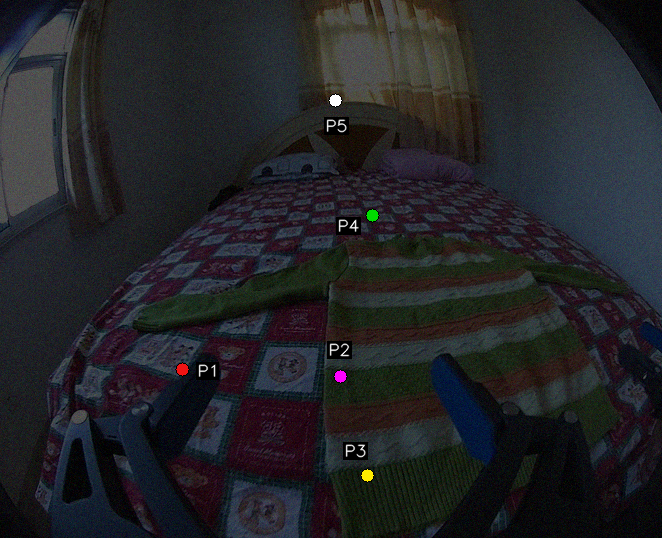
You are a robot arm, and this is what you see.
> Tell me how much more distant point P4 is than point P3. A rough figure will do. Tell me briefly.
By about 0.61 m.
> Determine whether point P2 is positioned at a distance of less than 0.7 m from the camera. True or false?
True
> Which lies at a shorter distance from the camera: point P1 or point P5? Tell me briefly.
Point P1, I think.
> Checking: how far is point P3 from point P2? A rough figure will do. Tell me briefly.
Approximately 0.12 m.
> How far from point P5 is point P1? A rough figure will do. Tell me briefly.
Around 1.96 m, point to point.
